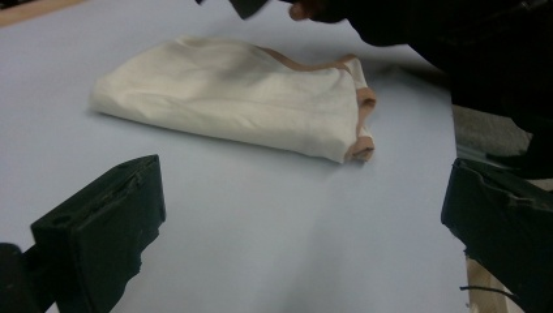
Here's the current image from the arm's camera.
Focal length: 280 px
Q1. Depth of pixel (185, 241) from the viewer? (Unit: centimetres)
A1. 16.4 cm

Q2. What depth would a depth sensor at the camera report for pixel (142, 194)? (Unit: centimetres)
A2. 8.0 cm

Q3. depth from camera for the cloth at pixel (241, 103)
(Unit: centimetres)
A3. 22.2 cm

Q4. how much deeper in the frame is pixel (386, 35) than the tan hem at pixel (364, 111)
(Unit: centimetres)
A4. 4.1 cm

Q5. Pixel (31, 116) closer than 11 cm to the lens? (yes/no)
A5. No

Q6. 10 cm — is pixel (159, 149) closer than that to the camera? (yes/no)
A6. No

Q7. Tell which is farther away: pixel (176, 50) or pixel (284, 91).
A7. Pixel (176, 50)

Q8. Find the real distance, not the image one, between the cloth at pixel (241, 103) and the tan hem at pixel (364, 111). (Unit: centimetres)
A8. 10.7 cm

